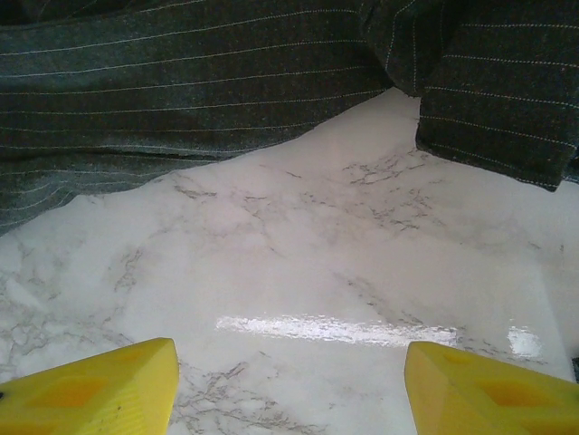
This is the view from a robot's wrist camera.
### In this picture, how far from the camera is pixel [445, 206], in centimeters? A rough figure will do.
I'd say 17 cm.

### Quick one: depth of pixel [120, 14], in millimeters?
Around 183 mm.

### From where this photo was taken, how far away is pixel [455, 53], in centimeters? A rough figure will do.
I'd estimate 13 cm.

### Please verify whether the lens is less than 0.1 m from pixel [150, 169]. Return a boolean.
false

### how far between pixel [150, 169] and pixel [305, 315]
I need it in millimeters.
I'd say 123 mm.

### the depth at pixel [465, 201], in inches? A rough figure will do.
It's roughly 7 in from the lens.

